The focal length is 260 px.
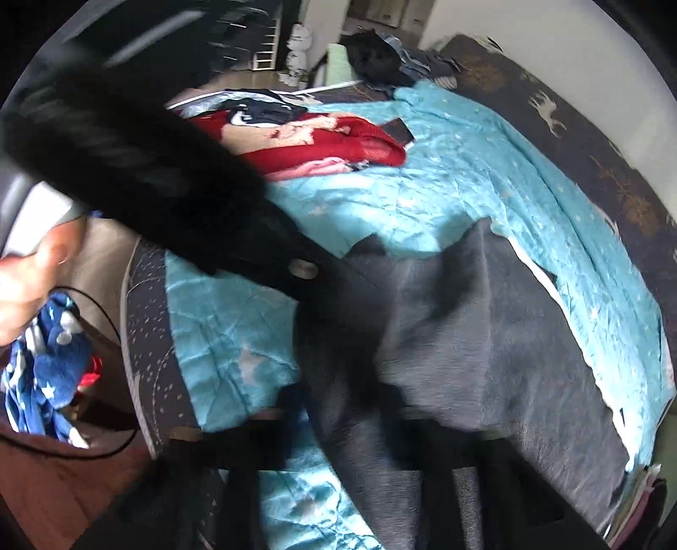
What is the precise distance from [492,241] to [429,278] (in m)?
0.125

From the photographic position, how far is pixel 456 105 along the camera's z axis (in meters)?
0.768

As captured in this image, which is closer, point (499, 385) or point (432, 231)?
point (499, 385)

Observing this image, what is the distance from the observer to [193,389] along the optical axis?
5.09 inches

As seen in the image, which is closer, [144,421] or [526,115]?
[144,421]

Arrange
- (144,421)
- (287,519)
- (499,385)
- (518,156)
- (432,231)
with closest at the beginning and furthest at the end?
1. (287,519)
2. (144,421)
3. (499,385)
4. (432,231)
5. (518,156)

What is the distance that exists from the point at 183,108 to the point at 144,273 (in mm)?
586

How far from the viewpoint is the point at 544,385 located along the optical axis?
6.58 inches

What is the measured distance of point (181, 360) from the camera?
5.44 inches

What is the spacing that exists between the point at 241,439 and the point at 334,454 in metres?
0.058

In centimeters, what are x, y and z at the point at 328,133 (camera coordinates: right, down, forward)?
(-1.9, -27.7, 38.0)

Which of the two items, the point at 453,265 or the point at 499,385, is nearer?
the point at 499,385

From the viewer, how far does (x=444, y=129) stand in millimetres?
678

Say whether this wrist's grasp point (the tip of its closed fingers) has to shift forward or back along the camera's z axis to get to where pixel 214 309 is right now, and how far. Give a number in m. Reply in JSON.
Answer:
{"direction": "forward", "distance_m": 0.034}

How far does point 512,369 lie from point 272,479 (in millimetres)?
183

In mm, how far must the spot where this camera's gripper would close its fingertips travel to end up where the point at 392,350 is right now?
36

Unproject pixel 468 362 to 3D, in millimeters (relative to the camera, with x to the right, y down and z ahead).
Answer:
(85, 43, 157)

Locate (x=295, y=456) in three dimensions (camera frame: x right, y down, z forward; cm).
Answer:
(-2.4, 8.3, 11.7)

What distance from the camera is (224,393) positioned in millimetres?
131

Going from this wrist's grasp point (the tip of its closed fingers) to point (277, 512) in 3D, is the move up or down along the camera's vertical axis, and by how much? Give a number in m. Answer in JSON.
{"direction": "down", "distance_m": 0.075}

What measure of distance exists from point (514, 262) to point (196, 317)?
30.5 centimetres

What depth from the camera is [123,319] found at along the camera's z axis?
16.2cm

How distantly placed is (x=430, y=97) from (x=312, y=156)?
84.6 centimetres

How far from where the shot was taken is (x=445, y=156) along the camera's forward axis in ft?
1.612

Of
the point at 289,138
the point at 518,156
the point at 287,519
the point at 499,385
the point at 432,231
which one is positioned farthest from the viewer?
the point at 518,156

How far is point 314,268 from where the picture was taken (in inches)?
2.69

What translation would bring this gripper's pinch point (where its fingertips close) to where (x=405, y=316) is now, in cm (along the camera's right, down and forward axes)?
(4.1, -2.5, 3.7)
